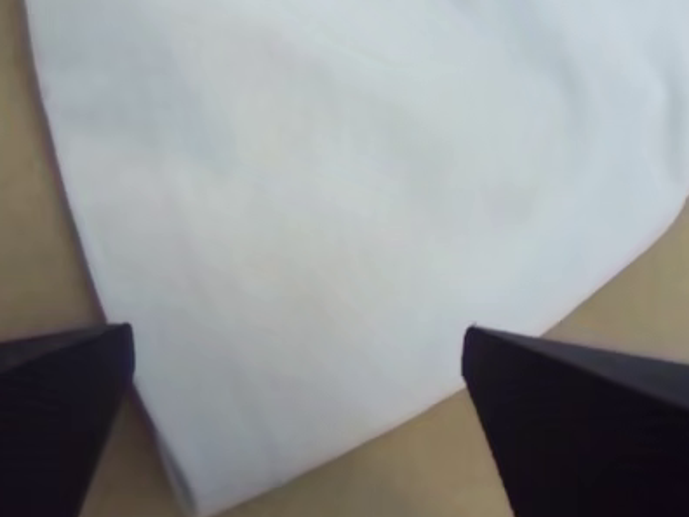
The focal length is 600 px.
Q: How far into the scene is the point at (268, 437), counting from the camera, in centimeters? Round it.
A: Around 15 centimeters.
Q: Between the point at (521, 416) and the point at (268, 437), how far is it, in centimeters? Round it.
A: Just about 8 centimeters.
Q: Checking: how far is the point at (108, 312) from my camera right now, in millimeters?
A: Around 128 millimeters.
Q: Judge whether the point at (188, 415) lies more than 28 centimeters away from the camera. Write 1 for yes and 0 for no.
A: 0
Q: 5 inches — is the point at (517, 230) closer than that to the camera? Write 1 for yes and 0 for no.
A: 0
